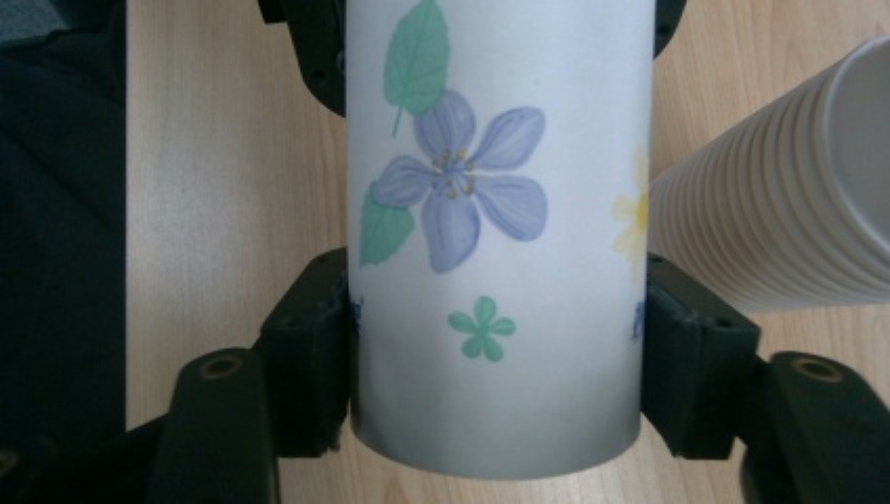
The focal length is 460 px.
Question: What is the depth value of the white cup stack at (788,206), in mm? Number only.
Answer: 124

